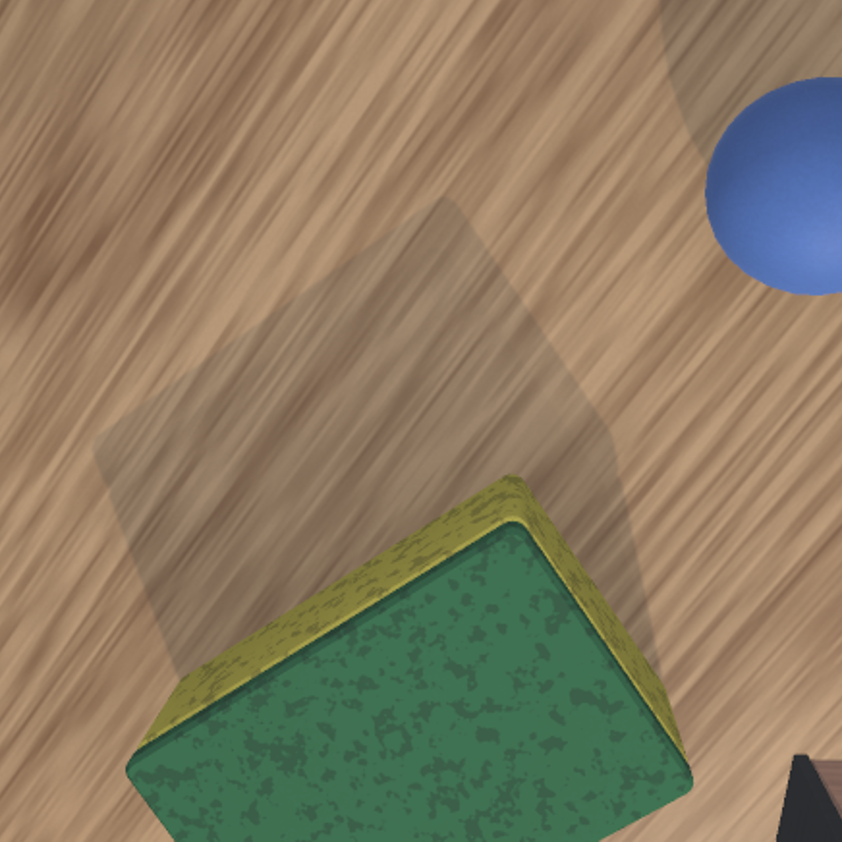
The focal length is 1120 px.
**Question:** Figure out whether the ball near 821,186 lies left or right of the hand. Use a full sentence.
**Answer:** In this image, the ball near 821,186 sits on the gripper's right.

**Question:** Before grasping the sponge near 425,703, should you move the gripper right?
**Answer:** yes

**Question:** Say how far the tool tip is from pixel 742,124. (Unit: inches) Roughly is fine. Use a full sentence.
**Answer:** Distance from the claw tips to pixel 742,124 is estimated at 6 inches.

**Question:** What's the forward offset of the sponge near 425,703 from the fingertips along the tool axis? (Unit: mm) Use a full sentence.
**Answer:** Measured along the approach axis, the fingertips are short of the sponge near 425,703 by 85 millimetres.

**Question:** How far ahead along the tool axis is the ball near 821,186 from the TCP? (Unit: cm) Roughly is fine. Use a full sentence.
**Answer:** Only counting the approach direction, the ball near 821,186 is forward of the fingertip plane by 10 centimetres.

